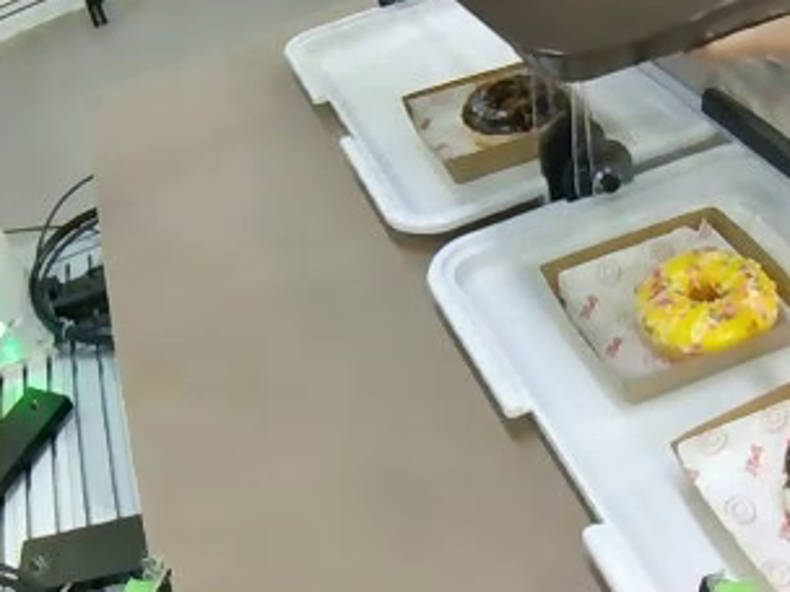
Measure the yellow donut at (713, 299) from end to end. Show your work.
Real size: about 9.3 cm
Edge pixels: (637, 302), (778, 302)
Apparent size = 778 - 637 = 141 px
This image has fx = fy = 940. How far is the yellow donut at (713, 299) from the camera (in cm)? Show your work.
Depth = focal length * real size / apparent size = 940 * 9.3 / 141 = 62.0 cm
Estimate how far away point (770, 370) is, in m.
0.564
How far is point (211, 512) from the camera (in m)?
0.591
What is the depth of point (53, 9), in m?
3.946
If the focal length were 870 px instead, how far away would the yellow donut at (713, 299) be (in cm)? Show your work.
Depth = focal length * real size / apparent size = 870 * 9.3 / 141 = 57.4 cm
